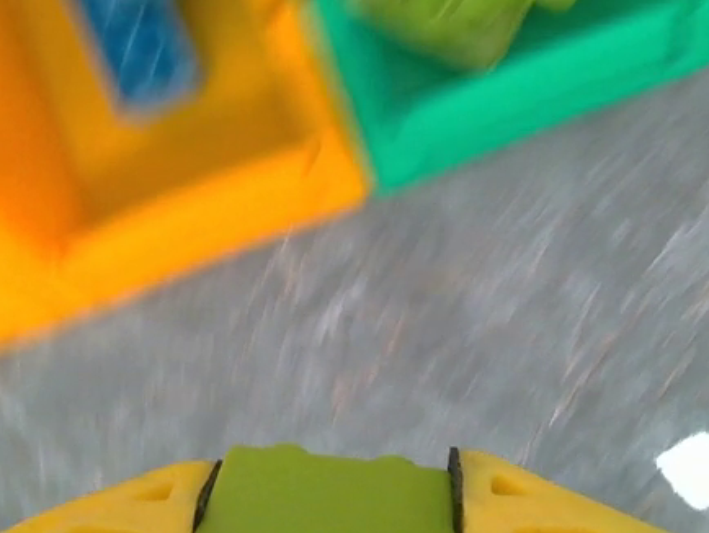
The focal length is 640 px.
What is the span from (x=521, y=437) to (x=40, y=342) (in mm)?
200

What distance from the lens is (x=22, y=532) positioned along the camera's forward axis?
0.069m

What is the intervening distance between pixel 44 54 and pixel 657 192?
246 millimetres

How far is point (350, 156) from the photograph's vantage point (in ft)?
0.662

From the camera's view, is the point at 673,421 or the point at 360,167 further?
the point at 673,421

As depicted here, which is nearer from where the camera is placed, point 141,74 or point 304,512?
point 304,512

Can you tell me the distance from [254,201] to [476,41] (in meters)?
0.098

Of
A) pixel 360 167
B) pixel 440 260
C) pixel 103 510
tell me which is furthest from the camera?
pixel 440 260

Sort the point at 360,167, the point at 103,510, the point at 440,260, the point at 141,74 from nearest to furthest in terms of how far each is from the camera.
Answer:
the point at 103,510
the point at 360,167
the point at 141,74
the point at 440,260

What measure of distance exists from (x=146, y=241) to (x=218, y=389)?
77 millimetres

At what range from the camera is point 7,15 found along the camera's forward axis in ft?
0.799

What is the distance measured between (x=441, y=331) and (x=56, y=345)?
0.524 ft

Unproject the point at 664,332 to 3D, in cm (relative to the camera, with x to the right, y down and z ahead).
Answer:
(11.6, 2.5, 24.4)

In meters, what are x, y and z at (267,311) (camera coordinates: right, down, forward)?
(-0.035, 0.018, 0.256)

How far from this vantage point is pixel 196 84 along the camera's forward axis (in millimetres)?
248

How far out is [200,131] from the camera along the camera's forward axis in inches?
9.83

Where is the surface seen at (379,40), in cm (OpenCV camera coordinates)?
(0.9, -8.5, 23.9)

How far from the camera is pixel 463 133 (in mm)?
205

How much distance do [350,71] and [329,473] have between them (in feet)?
0.403

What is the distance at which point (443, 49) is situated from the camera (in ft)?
0.760

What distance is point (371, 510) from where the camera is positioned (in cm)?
7.6

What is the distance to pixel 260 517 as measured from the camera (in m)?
0.074

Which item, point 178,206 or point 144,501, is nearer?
point 144,501
